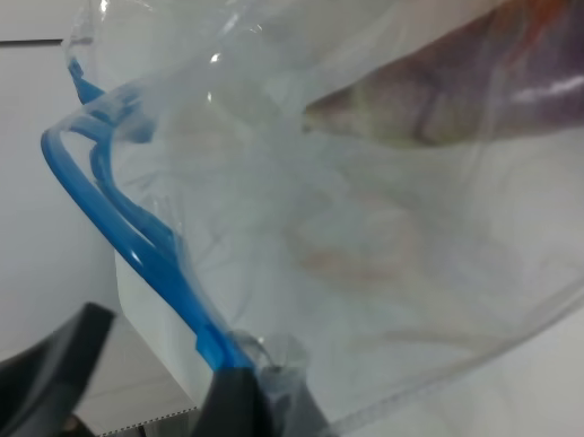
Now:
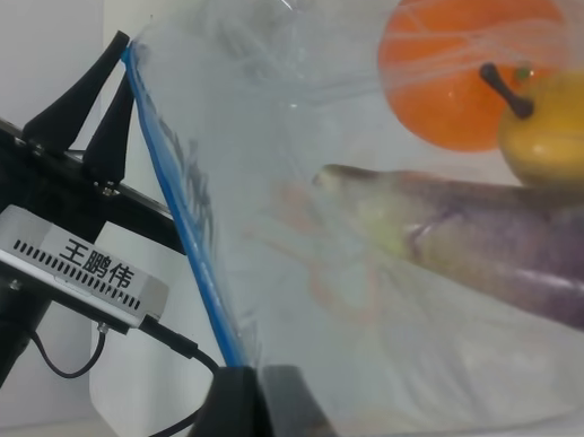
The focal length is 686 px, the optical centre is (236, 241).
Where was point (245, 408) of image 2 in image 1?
on the gripper
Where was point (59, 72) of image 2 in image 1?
out of view
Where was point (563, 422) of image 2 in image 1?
out of view
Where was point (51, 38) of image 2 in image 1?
out of view
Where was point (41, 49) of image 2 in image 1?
out of view
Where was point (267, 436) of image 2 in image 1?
on the gripper
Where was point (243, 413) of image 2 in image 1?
on the gripper
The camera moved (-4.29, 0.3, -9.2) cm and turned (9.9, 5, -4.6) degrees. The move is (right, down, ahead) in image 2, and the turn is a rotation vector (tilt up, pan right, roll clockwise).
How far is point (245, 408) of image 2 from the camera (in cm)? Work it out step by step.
Same point in image 1: it moves with the camera, so can't triangulate
Depth by eye ≈ 9.9 cm
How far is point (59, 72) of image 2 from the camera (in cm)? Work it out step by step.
Same point in image 1: out of view, so can't triangulate
Depth by eye ≈ 86.9 cm
